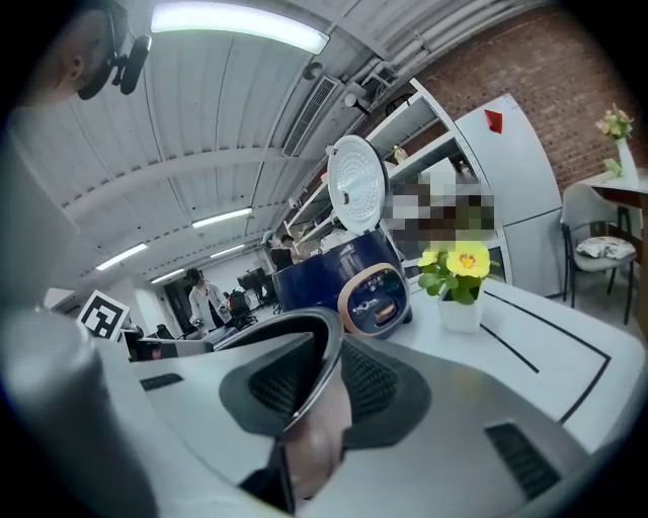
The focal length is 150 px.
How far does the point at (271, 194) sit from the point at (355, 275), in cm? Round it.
About 379 centimetres apart.

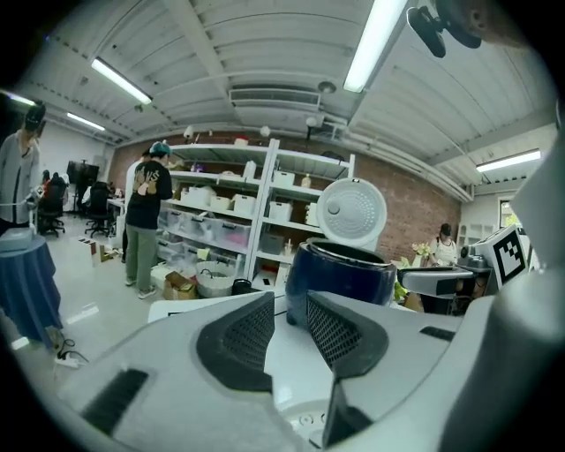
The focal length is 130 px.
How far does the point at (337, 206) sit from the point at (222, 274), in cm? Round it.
About 147 centimetres apart.

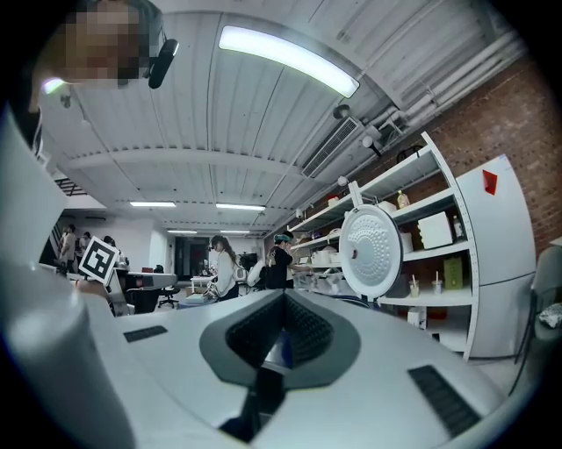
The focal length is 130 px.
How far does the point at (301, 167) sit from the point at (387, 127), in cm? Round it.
About 161 centimetres apart.

